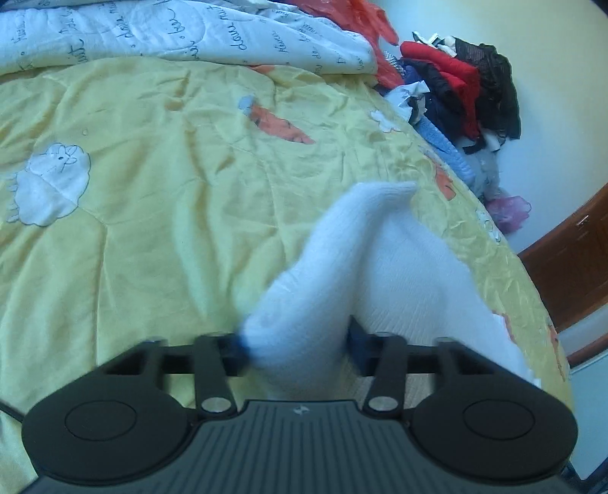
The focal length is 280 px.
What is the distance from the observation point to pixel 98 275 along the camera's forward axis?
0.119 meters

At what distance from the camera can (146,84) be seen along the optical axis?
0.663 ft

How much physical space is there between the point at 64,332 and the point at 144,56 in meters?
0.286

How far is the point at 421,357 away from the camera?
0.084 metres

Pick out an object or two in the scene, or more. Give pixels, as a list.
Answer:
- white ribbed knit sweater [342, 274]

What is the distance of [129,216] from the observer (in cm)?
14.3

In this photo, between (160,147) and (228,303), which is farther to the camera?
(160,147)

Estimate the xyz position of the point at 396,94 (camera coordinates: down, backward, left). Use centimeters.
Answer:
(-42.1, -64.0, -25.5)

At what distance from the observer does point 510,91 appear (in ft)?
4.035

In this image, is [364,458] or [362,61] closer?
[364,458]

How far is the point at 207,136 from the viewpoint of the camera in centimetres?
20.9

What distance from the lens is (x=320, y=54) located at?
36.7 cm

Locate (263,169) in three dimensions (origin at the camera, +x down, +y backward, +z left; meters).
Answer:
(-0.068, -0.222, 0.030)

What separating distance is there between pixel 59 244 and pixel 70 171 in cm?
5.5

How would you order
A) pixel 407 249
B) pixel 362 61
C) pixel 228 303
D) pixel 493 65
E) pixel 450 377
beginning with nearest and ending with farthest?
1. pixel 450 377
2. pixel 228 303
3. pixel 407 249
4. pixel 362 61
5. pixel 493 65

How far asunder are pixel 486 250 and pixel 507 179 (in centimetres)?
186.3

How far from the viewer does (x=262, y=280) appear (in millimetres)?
170

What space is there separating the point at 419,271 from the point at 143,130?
25.1 centimetres
